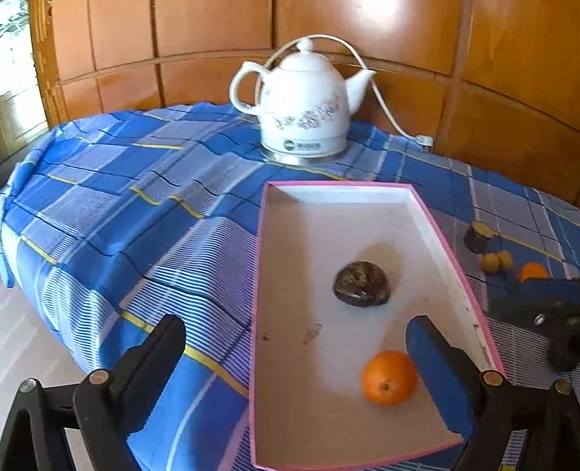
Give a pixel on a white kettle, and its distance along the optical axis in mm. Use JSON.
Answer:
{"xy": [304, 107], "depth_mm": 382}

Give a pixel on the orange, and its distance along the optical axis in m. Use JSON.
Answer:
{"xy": [389, 377], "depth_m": 0.166}

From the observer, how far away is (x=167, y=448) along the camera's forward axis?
140mm

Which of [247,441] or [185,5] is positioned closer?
[247,441]

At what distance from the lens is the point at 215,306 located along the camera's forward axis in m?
0.221

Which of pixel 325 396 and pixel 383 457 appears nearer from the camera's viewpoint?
pixel 383 457

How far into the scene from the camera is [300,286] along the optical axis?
10.14 inches

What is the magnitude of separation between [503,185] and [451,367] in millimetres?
522

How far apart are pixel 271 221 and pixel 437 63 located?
43.9 cm

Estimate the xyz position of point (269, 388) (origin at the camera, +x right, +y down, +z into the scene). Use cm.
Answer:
(-1.5, 11.1, 18.5)

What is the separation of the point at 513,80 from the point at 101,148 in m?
0.889

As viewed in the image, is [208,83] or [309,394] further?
[208,83]

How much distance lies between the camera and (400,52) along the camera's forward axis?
43.2 centimetres

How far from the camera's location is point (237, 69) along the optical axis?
0.592 meters

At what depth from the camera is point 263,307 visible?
0.240 m

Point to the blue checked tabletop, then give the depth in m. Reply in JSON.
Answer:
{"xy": [135, 209], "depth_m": 0.342}

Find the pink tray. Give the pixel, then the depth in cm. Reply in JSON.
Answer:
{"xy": [406, 260], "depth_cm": 28.2}

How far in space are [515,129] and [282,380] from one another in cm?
59.8

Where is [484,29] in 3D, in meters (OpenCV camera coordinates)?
(0.351, -0.374, 0.323)

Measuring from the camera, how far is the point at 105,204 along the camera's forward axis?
1.206 ft

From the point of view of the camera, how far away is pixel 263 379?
0.189 m
